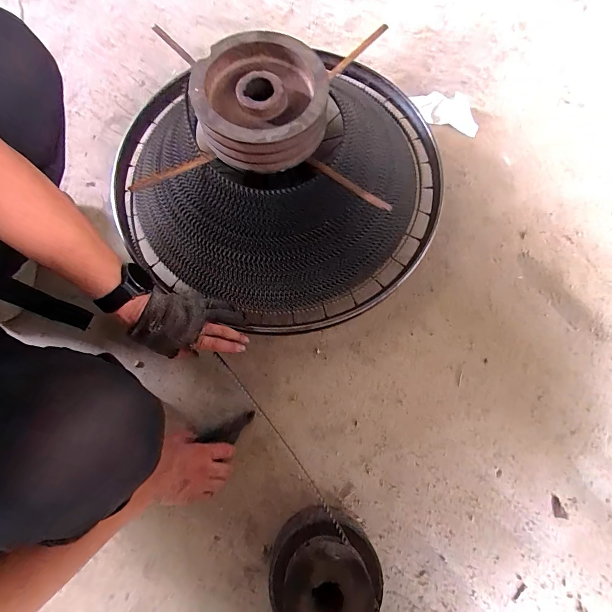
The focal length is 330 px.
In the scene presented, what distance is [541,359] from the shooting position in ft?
2.047

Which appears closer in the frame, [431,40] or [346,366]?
[346,366]

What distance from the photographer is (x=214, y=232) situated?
53.2 centimetres

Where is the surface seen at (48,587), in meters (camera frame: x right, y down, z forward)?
(-0.250, 0.273, 0.321)

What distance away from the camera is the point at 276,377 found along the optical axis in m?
0.601

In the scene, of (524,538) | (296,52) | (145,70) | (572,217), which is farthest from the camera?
(145,70)

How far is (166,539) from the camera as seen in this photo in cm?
53.5

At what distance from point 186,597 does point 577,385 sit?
75.8cm

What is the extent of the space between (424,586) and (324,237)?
0.577 metres

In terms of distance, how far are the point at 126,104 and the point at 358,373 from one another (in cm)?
80.2

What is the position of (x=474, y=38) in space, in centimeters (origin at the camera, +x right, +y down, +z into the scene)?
(44.5, -70.6, 87.3)

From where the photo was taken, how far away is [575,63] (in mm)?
866

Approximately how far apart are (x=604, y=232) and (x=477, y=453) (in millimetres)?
536

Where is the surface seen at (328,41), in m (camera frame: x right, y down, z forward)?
(0.056, -0.676, 0.844)

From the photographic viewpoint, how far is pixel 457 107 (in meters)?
0.767

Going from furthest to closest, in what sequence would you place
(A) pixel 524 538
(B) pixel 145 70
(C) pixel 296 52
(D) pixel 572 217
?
(B) pixel 145 70
(D) pixel 572 217
(A) pixel 524 538
(C) pixel 296 52

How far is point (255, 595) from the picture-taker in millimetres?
513

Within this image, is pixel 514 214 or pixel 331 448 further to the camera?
pixel 514 214

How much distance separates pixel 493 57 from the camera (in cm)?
81.0

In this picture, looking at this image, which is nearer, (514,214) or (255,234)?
(255,234)

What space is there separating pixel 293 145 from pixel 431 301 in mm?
391

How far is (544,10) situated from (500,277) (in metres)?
0.807

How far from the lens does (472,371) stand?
2.040 ft
